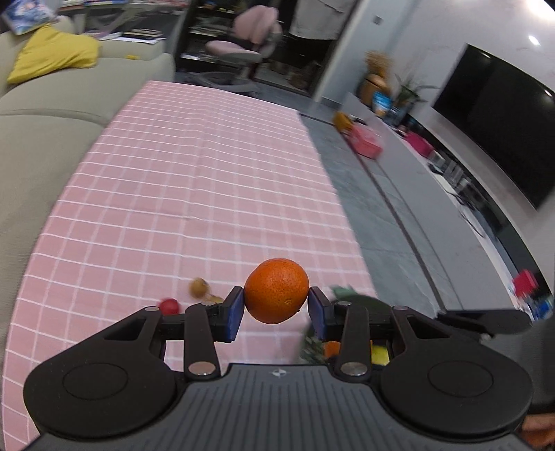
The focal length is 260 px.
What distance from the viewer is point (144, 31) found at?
103.3cm

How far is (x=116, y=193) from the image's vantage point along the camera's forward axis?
0.39 meters

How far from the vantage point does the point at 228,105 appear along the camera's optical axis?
80.2 cm

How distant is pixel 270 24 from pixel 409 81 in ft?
4.36

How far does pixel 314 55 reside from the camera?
2.97 metres

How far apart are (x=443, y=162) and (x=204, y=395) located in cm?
210.7

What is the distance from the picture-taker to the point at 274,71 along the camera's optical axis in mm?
3354

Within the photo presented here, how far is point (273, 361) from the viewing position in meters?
0.31

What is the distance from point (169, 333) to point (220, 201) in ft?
1.34

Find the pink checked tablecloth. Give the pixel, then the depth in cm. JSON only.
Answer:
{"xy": [194, 193], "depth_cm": 46.3}

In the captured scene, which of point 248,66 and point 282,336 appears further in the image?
point 248,66

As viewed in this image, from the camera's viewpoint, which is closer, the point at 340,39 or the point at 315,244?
the point at 315,244

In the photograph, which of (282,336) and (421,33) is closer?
(282,336)

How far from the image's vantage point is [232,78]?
2.09m

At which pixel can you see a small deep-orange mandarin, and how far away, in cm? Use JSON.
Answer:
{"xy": [276, 290], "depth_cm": 13.8}

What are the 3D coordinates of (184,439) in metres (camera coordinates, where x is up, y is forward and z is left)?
(-0.040, 0.035, 0.018)

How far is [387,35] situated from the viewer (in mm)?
2100

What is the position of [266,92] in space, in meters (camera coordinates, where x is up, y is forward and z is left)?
(1.465, 2.443, 0.135)

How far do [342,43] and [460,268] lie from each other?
254.4 cm
